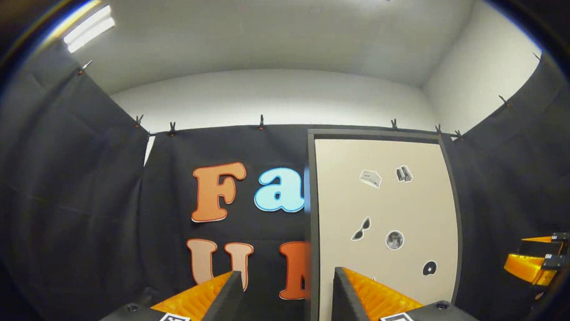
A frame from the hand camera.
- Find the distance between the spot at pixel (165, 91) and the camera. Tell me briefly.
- 211 centimeters.
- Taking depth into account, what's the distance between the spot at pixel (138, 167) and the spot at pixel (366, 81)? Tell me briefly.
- Best guess: 254 centimeters.
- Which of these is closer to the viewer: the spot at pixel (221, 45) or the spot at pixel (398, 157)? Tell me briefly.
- The spot at pixel (398, 157) is nearer the lens.
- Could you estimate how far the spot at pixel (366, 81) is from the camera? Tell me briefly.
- 220 centimeters from the camera.
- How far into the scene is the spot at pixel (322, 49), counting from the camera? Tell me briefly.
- Looks like 194 centimeters.
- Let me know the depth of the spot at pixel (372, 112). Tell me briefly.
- That's 200 centimeters.
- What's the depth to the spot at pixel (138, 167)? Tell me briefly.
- Roughly 90 centimeters from the viewpoint.
